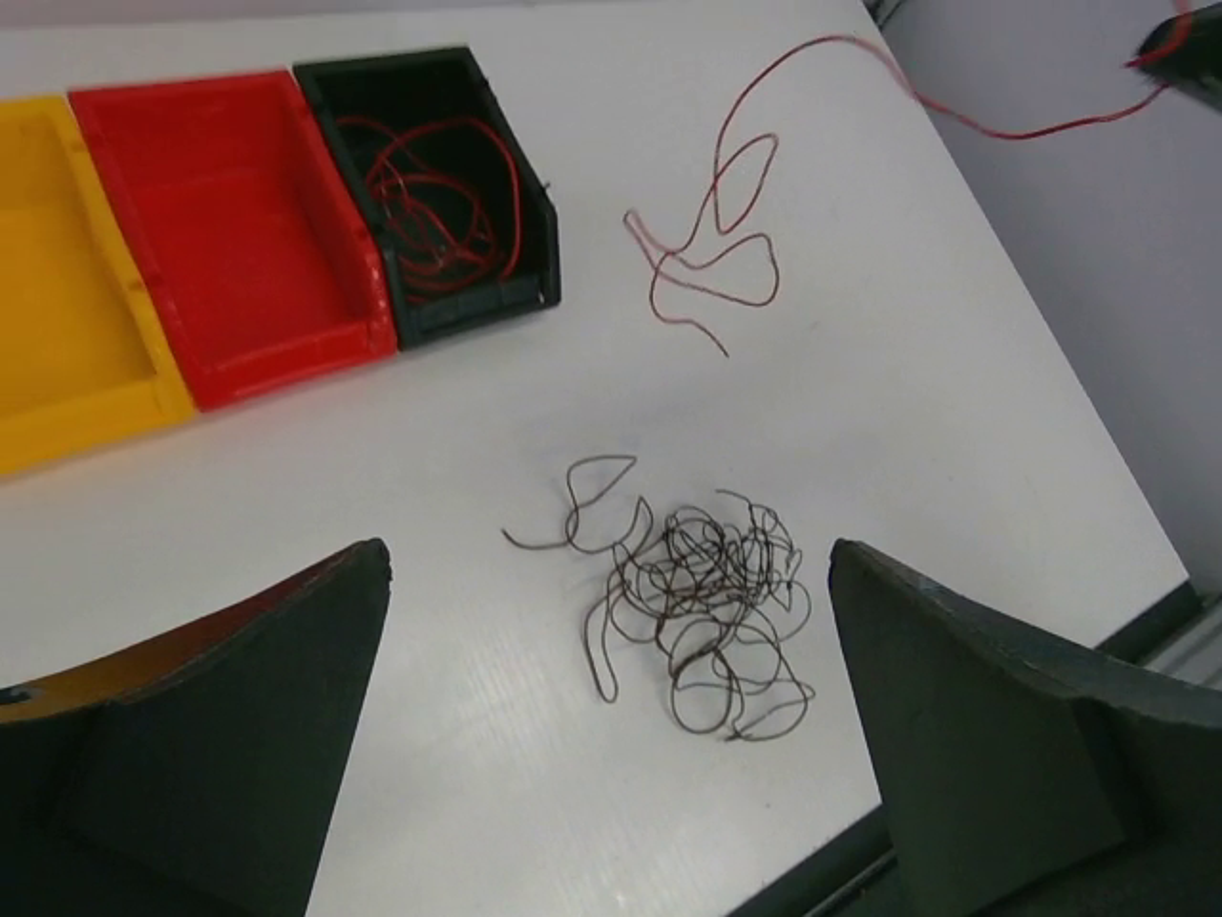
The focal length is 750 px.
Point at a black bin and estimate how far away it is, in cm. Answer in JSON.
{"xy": [422, 142], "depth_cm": 53.9}
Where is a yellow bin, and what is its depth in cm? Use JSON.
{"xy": [90, 377], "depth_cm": 42.9}
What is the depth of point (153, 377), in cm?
40.2
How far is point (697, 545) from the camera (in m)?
0.531
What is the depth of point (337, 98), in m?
0.481
